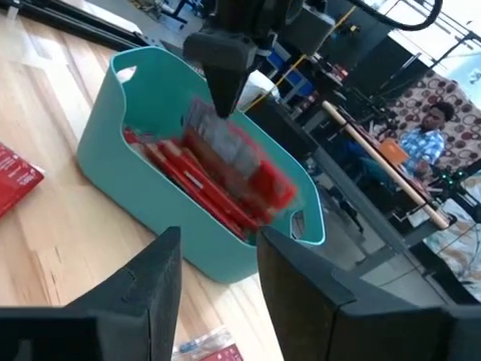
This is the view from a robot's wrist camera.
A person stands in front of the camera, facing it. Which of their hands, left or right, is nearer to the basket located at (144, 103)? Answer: Right
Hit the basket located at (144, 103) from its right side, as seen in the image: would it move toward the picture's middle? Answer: No
